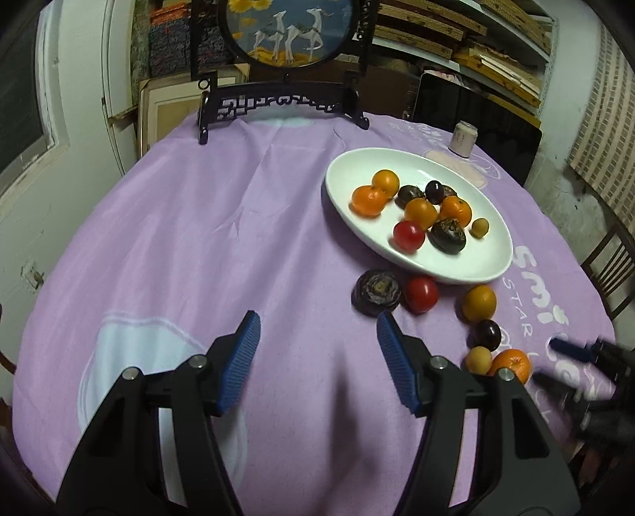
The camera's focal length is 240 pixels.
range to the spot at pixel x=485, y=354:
0.149 metres
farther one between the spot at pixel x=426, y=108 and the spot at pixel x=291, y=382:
the spot at pixel x=426, y=108
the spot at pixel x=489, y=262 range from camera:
0.234 metres
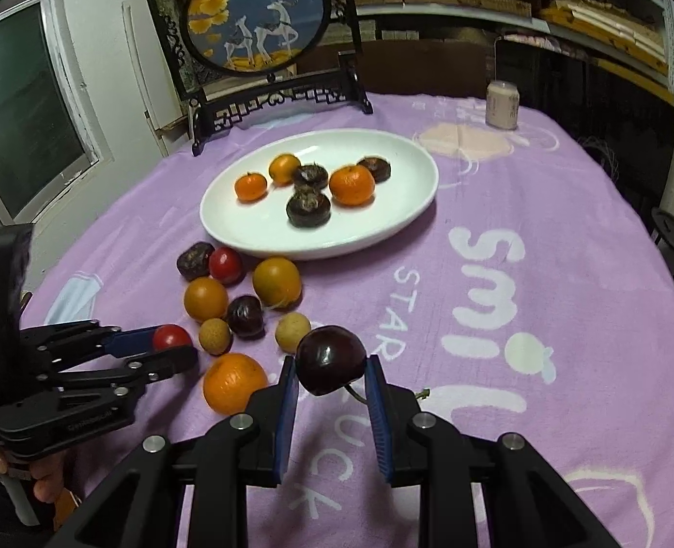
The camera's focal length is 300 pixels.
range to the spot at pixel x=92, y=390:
0.102 metres
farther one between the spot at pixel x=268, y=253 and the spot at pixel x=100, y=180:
the spot at pixel x=100, y=180
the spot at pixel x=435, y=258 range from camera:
0.240 metres
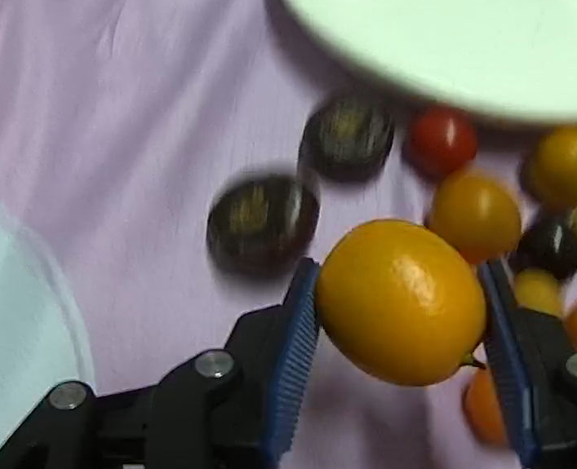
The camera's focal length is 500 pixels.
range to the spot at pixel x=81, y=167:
0.211 metres
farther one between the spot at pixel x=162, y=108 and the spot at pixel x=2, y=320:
the spot at pixel x=162, y=108
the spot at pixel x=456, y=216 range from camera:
0.178 metres
